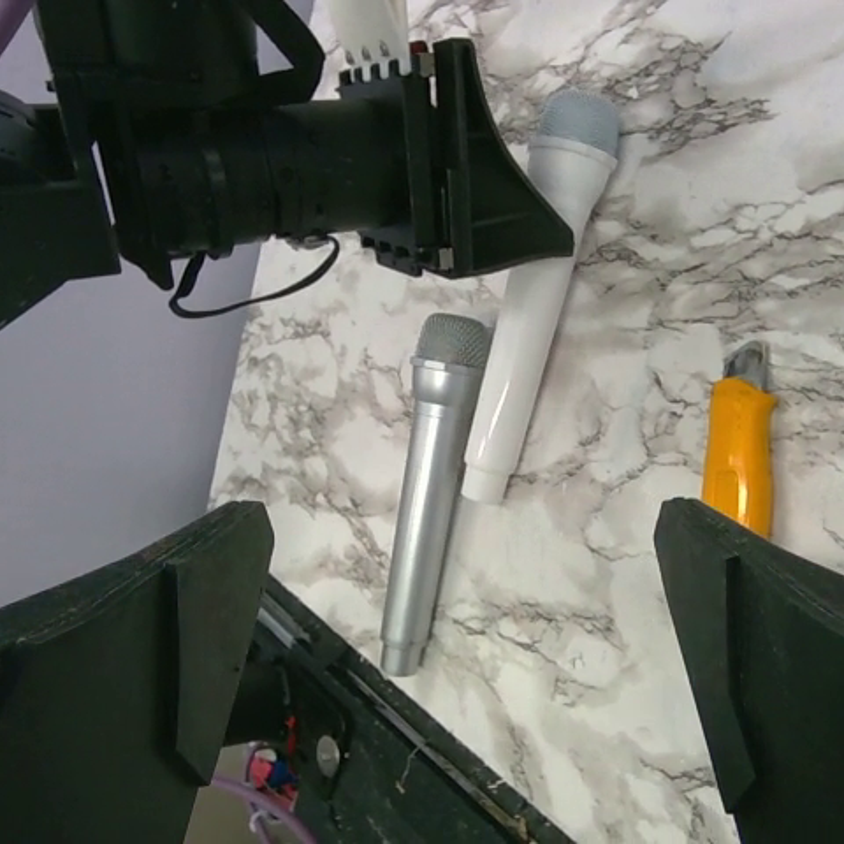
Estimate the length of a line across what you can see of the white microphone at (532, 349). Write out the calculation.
Physical size ≈ 23.3 cm
Endpoints: (502, 499), (586, 93)
Apparent size = sqrt((586 - 502)^2 + (499 - 93)^2) = 415 px
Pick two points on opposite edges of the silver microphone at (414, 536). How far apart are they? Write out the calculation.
Physical size ≈ 23.3 cm
Endpoints: (387, 673), (458, 316)
Apparent size = sqrt((458 - 387)^2 + (673 - 316)^2) = 364 px
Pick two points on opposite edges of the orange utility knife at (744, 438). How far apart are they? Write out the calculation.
Physical size ≈ 2.7 cm
Endpoints: (705, 437), (770, 439)
Apparent size = sqrt((770 - 705)^2 + (439 - 437)^2) = 65 px
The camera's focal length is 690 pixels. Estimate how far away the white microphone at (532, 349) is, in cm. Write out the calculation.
Distance from the camera = focal length * physical size / apparent size = 690 * 23.3 / 415 = 38.7 cm
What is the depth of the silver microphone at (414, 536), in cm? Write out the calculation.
Distance from the camera = focal length * physical size / apparent size = 690 * 23.3 / 364 = 44.2 cm
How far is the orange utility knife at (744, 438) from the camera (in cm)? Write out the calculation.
Distance from the camera = focal length * physical size / apparent size = 690 * 2.7 / 65 = 28.7 cm
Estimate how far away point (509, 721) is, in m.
0.399
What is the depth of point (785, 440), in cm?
30.2
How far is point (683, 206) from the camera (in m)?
0.354
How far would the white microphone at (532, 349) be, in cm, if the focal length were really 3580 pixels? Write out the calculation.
Distance from the camera = focal length * physical size / apparent size = 3580 * 23.3 / 415 = 201.0 cm
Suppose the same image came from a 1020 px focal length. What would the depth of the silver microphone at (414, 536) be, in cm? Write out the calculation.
Distance from the camera = focal length * physical size / apparent size = 1020 * 23.3 / 364 = 65.3 cm
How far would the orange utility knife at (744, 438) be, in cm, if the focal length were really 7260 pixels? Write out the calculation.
Distance from the camera = focal length * physical size / apparent size = 7260 * 2.7 / 65 = 301.6 cm
